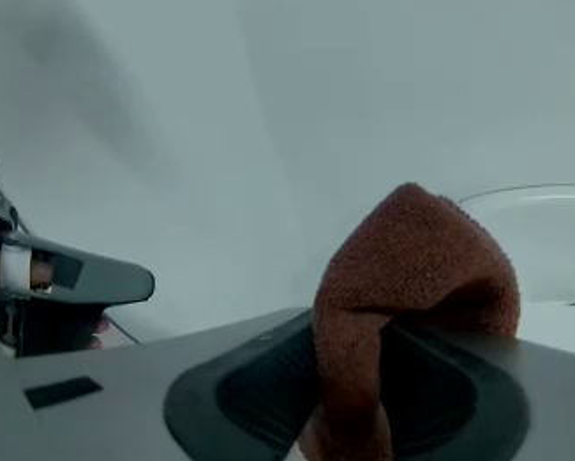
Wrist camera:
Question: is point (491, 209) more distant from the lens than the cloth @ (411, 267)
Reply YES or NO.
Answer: YES.

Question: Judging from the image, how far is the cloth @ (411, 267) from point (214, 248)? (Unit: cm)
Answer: Around 68.6 cm.

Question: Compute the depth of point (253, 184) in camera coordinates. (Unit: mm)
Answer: Around 817 mm.

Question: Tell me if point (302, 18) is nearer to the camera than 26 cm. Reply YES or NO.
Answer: NO.

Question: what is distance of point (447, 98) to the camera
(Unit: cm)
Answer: Around 51.3 cm.

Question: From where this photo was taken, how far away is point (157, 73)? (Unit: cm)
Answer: Around 55.6 cm.

